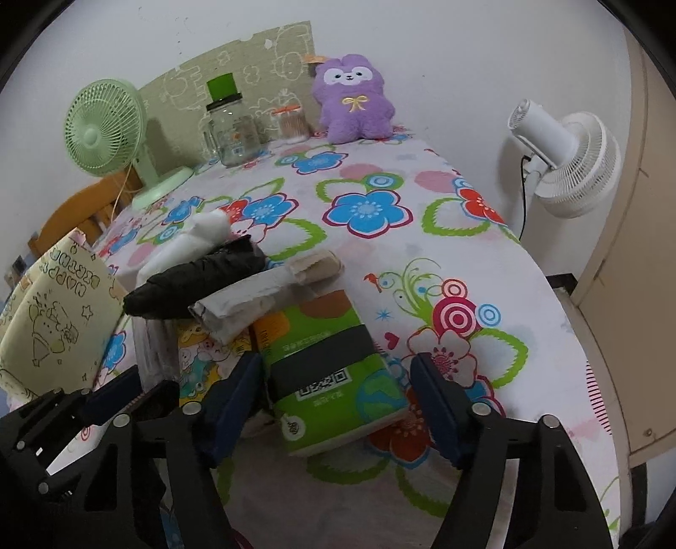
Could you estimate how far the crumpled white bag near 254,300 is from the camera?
13 cm
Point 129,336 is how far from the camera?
17 cm
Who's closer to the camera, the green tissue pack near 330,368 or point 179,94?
the green tissue pack near 330,368
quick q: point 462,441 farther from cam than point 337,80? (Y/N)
N
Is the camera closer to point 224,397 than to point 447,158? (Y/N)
Y
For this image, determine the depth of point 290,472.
10 cm
